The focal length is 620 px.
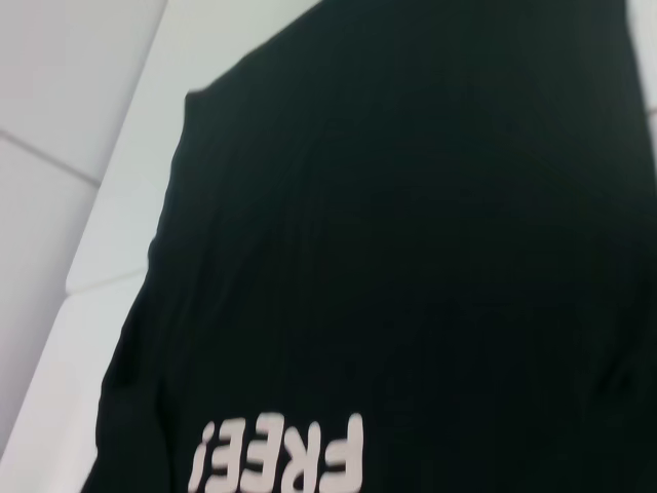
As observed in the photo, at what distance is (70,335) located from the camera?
75.0 cm

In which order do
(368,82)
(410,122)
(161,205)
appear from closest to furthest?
(410,122) → (368,82) → (161,205)

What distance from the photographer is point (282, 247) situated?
0.519 meters

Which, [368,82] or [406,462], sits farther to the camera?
[368,82]

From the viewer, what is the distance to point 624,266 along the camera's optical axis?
0.311m

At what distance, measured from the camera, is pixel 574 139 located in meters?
0.365

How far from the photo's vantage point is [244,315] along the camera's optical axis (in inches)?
20.25

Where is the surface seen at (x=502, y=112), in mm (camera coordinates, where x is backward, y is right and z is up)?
(-413, 111, 90)

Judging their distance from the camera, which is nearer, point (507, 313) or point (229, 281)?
point (507, 313)

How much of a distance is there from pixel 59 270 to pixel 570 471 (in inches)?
29.25

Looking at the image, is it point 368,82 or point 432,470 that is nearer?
point 432,470

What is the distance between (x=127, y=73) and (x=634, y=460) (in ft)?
2.965

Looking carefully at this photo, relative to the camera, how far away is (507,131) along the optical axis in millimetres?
402

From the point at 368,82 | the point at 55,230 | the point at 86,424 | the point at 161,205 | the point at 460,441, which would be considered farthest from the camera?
the point at 55,230

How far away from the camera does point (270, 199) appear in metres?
0.565

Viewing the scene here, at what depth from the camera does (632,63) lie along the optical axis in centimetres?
36.0

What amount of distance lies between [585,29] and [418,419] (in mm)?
263

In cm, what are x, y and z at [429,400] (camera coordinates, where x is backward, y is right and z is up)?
(-35.6, 5.4, -8.6)

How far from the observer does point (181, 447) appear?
499 millimetres

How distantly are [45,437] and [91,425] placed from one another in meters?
0.098

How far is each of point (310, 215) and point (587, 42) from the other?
0.237 m

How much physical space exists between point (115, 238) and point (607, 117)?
1.982 feet

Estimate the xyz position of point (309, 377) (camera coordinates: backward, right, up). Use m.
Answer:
(-0.432, -0.017, -0.089)
